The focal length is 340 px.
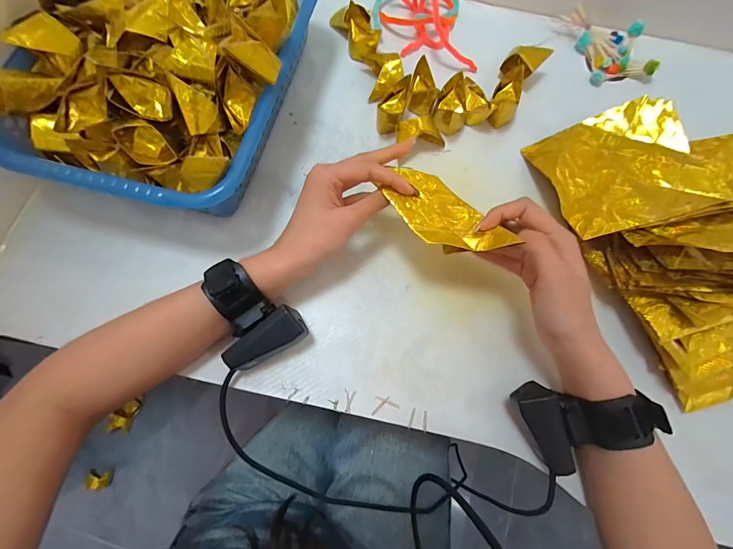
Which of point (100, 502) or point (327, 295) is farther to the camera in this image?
point (100, 502)

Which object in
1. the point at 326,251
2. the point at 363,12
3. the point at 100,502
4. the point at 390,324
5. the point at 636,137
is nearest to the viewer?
the point at 326,251

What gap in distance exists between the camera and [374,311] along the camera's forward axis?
0.34 metres

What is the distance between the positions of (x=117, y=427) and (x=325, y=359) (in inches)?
35.79

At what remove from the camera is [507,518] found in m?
0.94

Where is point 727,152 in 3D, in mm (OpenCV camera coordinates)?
(367, -124, 345)

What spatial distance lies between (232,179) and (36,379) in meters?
0.21

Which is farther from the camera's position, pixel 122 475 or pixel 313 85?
pixel 122 475

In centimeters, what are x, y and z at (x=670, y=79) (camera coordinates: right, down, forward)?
(42.2, -27.1, 47.0)

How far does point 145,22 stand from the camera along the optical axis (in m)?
0.29

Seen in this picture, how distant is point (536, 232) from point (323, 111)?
11.32 inches

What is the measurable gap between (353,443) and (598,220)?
14.88 inches

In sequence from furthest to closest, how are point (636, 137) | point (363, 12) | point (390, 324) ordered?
point (363, 12) → point (636, 137) → point (390, 324)

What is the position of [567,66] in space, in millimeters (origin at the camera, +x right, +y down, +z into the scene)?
(267, -275, 449)

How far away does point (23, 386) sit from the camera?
0.25 metres

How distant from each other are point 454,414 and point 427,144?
295mm

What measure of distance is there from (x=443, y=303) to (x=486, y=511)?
912mm

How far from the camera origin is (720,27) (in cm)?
47.4

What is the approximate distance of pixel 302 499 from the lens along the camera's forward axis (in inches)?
17.38

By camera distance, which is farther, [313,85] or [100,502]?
[100,502]

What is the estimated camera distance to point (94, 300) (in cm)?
34.1

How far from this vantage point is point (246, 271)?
11.02 inches

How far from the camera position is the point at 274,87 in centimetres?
30.9
